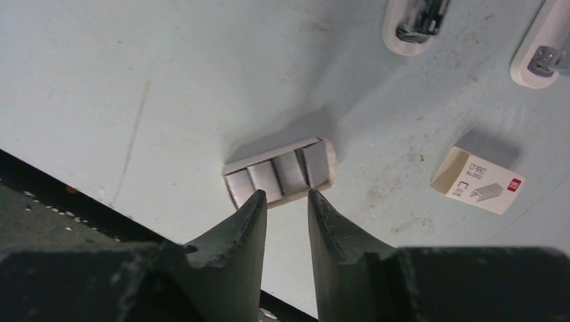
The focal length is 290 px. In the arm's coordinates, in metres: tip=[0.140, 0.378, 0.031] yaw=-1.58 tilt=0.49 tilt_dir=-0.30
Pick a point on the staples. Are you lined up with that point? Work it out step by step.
Staples: at (279, 173)
Where the gripper would land: (282, 184)
Gap right in the picture ≈ -0.002 m
Gap up in the picture ≈ 0.007 m
Picture right, in the arm's axes = (cos(yaw), sin(yaw)) = (cos(-1.58), sin(-1.58)) = (-0.009, -1.000)
Picture up, in the arm's axes = (-sin(yaw), cos(yaw)) = (1.000, -0.009)
Move = gap right × picture right + gap up × picture up = -0.002 × (-0.009, -1.000) + 0.007 × (1.000, -0.009) = (0.007, 0.002) m
Goal = tip + move = (0.140, 0.378) + (0.007, 0.002) = (0.147, 0.380) m
Distance to move = √(0.007² + 0.002²) = 0.007 m
Lined up (within 0.02 m)? 0.007 < 0.02, so yes
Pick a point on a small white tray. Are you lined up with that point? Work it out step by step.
Small white tray: at (231, 167)
Where the gripper would land: (282, 184)
Gap right in the picture ≈ -0.027 m
Gap up in the picture ≈ 0.010 m
Picture right, in the arm's axes = (cos(yaw), sin(yaw)) = (cos(-1.58), sin(-1.58)) = (-0.009, -1.000)
Picture up, in the arm's axes = (-sin(yaw), cos(yaw)) = (1.000, -0.009)
Move = gap right × picture right + gap up × picture up = -0.027 × (-0.009, -1.000) + 0.010 × (1.000, -0.009) = (0.010, 0.027) m
Goal = tip + move = (0.140, 0.378) + (0.010, 0.027) = (0.150, 0.405) m
Distance to move = √(0.010² + 0.027²) = 0.029 m
Lined up (within 0.02 m)? 0.029 ≥ 0.02, so no
